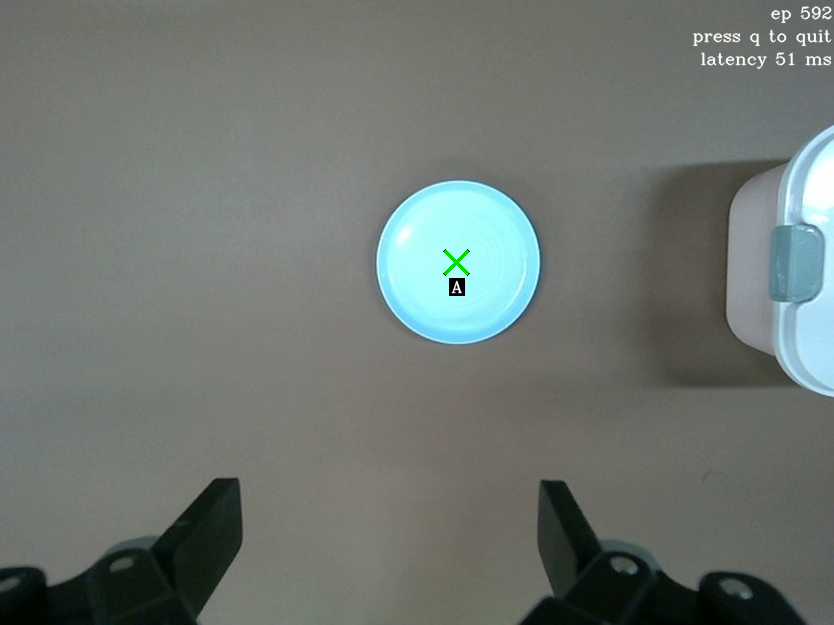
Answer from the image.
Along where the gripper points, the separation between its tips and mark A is four hundred thirty-five millimetres.
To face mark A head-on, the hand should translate fifty-one millimetres right and eighty-nine millimetres up.
